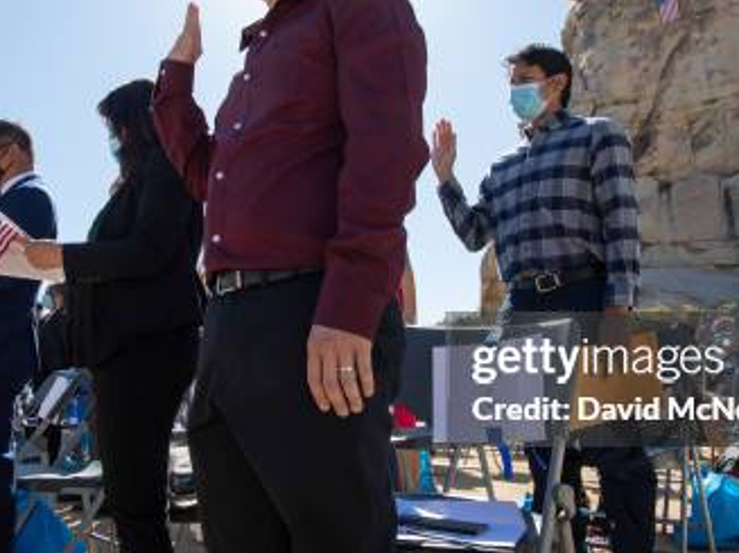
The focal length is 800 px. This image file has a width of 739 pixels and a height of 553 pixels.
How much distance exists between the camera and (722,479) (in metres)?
5.04

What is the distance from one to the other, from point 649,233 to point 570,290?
2771 cm

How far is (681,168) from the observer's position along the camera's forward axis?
29.5 m

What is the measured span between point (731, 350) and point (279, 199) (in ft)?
33.1

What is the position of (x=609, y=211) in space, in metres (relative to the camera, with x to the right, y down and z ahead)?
(0.97, -0.27, 3.31)

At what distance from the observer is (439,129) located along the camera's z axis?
3.58 m

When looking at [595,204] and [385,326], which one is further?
[595,204]

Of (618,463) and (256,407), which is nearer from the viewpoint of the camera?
(256,407)

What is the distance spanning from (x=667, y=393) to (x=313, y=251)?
2577 millimetres

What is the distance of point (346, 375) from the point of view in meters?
1.39

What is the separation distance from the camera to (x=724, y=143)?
94.3 feet

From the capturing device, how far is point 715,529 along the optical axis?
16.0ft

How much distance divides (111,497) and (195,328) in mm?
593

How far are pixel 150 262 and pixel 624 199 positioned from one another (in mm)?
1912

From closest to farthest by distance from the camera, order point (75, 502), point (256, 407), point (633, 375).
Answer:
point (256, 407)
point (633, 375)
point (75, 502)

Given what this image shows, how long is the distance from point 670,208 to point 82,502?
2865cm

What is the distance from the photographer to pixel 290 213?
5.14 feet

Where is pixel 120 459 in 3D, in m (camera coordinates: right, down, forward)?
(-0.78, 0.57, 2.51)

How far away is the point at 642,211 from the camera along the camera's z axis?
29.0 meters

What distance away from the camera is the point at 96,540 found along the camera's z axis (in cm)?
377

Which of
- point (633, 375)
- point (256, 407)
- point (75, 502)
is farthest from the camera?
point (75, 502)

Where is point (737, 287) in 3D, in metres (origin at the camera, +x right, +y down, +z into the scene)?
(11.63, 0.31, 26.22)

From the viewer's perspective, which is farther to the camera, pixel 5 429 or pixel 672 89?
pixel 672 89
